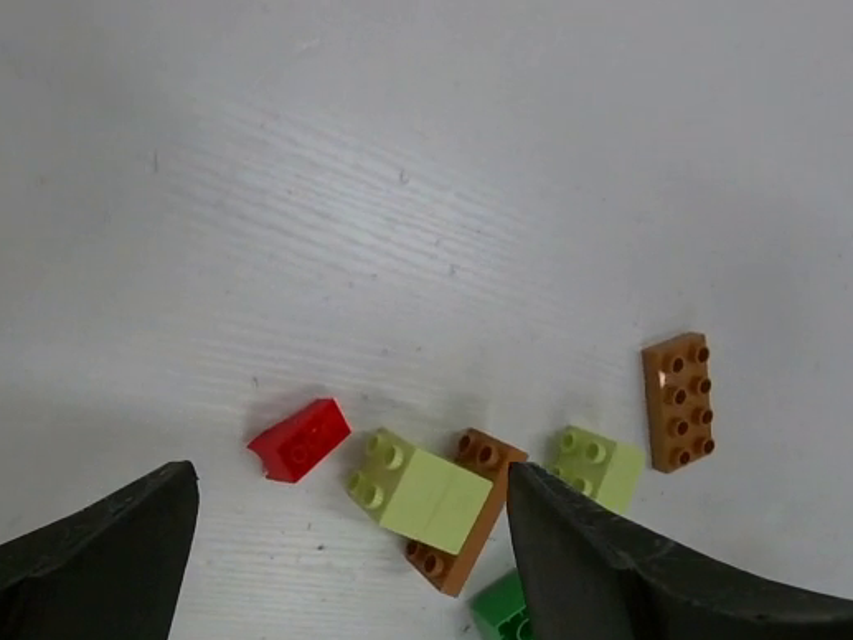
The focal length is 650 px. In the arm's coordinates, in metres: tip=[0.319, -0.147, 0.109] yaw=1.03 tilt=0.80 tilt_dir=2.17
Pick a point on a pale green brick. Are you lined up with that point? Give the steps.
Pale green brick: at (421, 495)
Going straight down, the gripper lands at: (253, 406)
Gap right in the image ≈ 0.054 m
Gap up in the image ≈ -0.033 m
Image right, in the arm's axes = (cos(yaw), sin(yaw)) = (cos(1.03), sin(1.03)) = (0.515, 0.857)
Image up, in the arm's axes = (-sin(yaw), cos(yaw)) = (-0.857, 0.515)
Move = gap right × image right + gap up × image up = 0.054 × (0.515, 0.857) + (-0.033) × (-0.857, 0.515) = (0.056, 0.029) m
Goal = tip + move = (0.319, -0.147) + (0.056, 0.029) = (0.375, -0.118) m
Length of the move = √(0.056² + 0.029²) = 0.063 m
Lined up (within 0.02 m)? 0.063 ≥ 0.02, so no
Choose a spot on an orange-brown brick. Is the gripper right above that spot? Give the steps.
Orange-brown brick: at (677, 362)
Going straight down, the gripper lands at: (253, 406)
Gap right in the image ≈ 0.198 m
Gap up in the image ≈ 0.007 m
Image right, in the arm's axes = (cos(yaw), sin(yaw)) = (cos(1.03), sin(1.03)) = (0.515, 0.857)
Image up, in the arm's axes = (-sin(yaw), cos(yaw)) = (-0.857, 0.515)
Move = gap right × image right + gap up × image up = 0.198 × (0.515, 0.857) + 0.007 × (-0.857, 0.515) = (0.096, 0.173) m
Goal = tip + move = (0.319, -0.147) + (0.096, 0.173) = (0.415, 0.026) m
Length of the move = √(0.096² + 0.173²) = 0.198 m
Lined up (within 0.02 m)? 0.198 ≥ 0.02, so no
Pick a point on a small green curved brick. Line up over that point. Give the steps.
Small green curved brick: at (601, 465)
Going straight down, the gripper lands at: (253, 406)
Gap right in the image ≈ 0.141 m
Gap up in the image ≈ -0.032 m
Image right, in the arm's axes = (cos(yaw), sin(yaw)) = (cos(1.03), sin(1.03)) = (0.515, 0.857)
Image up, in the arm's axes = (-sin(yaw), cos(yaw)) = (-0.857, 0.515)
Move = gap right × image right + gap up × image up = 0.141 × (0.515, 0.857) + (-0.032) × (-0.857, 0.515) = (0.100, 0.104) m
Goal = tip + move = (0.319, -0.147) + (0.100, 0.104) = (0.419, -0.043) m
Length of the move = √(0.100² + 0.104²) = 0.144 m
Lined up before moving (within 0.02 m)? 0.144 ≥ 0.02, so no
